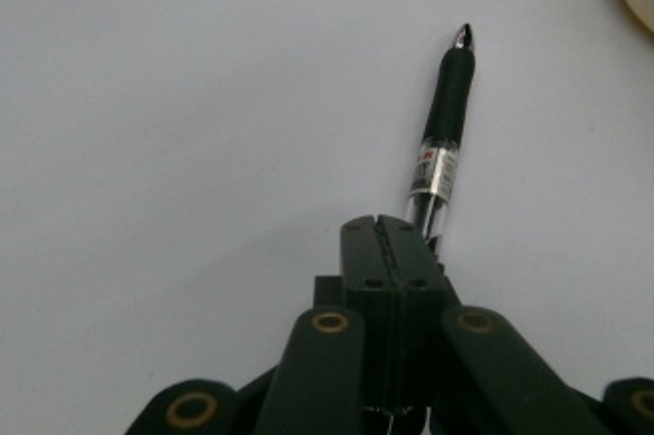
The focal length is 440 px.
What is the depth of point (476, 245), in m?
0.13
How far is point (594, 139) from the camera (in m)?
0.14
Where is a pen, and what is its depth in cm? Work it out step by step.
Position in the image: (434, 179)
Edge pixels: (424, 133), (460, 141)
Span in the image = √((460 − 424)² + (141 − 133)²) = 37 px
Physical span ≈ 1.1 cm
Distance = focal length × physical span ÷ span in the image = 440 × 1.1 ÷ 37 = 13.1 cm
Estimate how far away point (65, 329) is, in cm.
11.6
